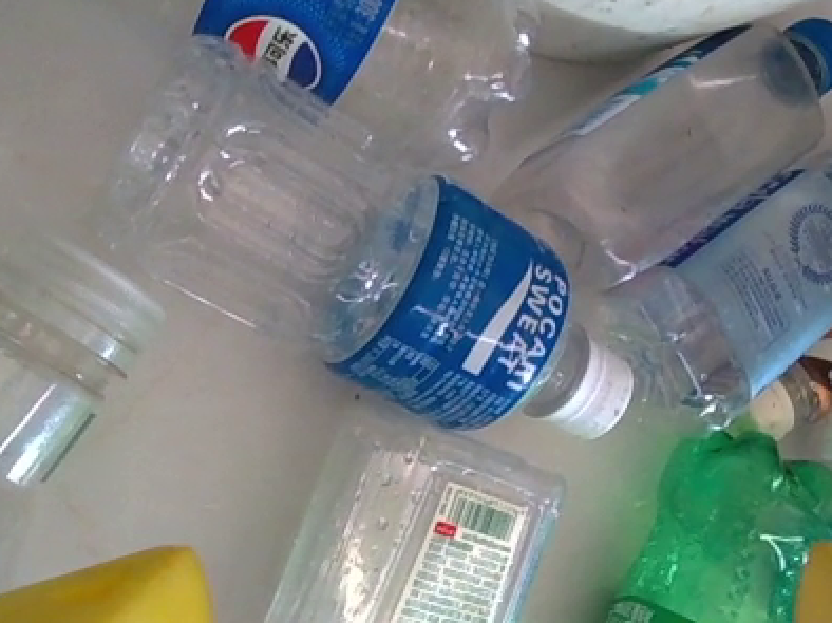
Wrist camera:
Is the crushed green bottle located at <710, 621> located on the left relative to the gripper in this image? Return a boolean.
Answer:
false
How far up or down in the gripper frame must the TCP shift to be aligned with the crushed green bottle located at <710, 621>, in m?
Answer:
down: 0.141 m
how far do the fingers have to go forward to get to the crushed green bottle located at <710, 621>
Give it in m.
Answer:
~0.122 m
